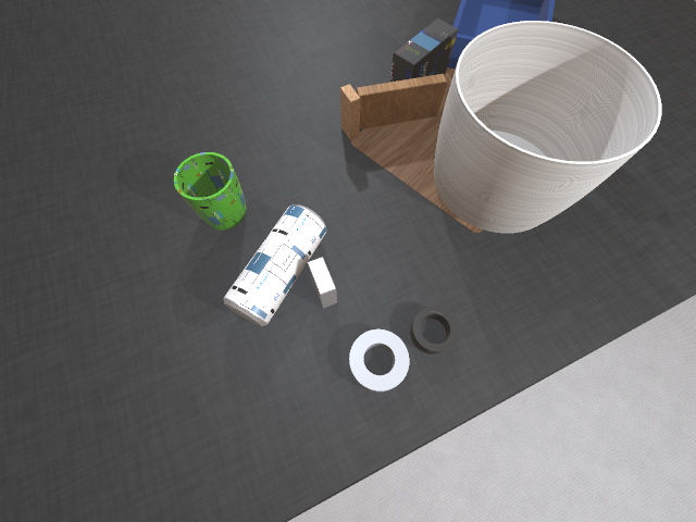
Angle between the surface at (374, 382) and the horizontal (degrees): 1
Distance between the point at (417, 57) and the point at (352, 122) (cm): 12.0
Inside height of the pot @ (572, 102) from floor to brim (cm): 14.1
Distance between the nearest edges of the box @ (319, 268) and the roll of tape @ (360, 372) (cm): 4.8
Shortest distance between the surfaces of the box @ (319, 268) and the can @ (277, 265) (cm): 0.8
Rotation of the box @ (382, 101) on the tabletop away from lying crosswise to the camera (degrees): 13
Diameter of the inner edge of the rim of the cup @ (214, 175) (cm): 5.8
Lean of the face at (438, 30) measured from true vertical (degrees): 90
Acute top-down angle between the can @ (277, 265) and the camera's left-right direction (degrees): 62
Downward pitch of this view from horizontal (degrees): 66
